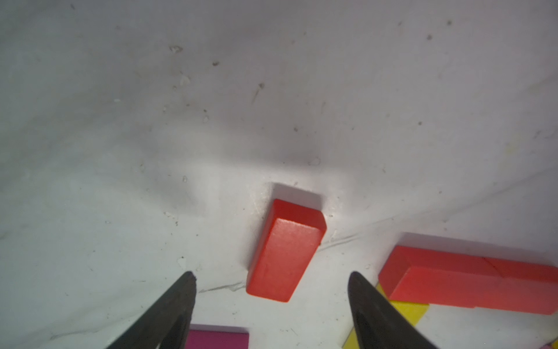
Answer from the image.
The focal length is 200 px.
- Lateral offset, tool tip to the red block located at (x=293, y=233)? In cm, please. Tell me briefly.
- It comes to 1.0 cm right.
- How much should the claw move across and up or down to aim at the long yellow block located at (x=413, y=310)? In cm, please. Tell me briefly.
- Approximately 9.2 cm right and 4.7 cm down.
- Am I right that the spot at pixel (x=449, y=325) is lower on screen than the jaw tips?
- Yes.
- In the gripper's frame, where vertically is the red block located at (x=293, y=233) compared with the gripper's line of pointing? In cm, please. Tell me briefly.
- About 1.6 cm up.
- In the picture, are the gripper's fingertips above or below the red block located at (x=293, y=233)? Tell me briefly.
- The gripper's fingertips appear below the red block located at (x=293, y=233) in the picture.
